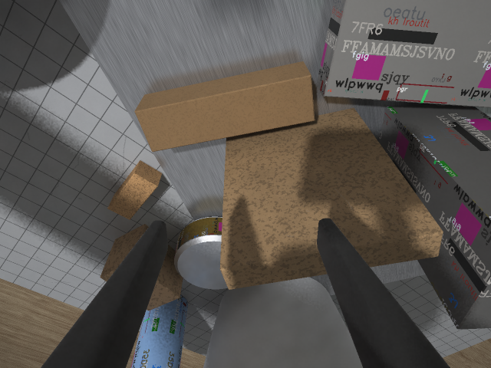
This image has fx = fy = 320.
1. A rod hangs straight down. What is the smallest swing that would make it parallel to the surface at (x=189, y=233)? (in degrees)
0 deg
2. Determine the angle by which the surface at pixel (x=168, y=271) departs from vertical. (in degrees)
0 deg
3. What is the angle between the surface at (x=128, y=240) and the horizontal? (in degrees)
90 deg
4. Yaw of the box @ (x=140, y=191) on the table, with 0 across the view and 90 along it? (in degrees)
50 deg
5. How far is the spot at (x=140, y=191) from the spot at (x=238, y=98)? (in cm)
12.9 centimetres
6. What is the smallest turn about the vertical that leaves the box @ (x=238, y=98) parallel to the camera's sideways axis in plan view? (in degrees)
11 deg
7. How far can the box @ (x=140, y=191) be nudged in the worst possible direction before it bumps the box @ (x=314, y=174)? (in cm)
7.0 centimetres
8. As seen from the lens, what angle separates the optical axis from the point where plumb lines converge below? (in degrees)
37 deg
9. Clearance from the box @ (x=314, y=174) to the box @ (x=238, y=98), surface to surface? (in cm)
1.3 centimetres
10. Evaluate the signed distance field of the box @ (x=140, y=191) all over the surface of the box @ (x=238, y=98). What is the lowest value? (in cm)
3.6 centimetres
